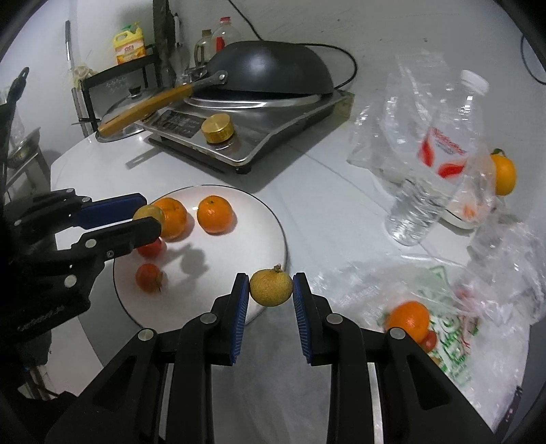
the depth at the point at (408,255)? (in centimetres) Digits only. 22.7
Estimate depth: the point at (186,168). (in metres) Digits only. 0.321
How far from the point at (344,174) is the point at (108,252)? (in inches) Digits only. 13.1
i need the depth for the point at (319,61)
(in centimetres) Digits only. 33.7
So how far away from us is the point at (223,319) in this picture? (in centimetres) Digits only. 8.0
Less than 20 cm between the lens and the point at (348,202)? No.
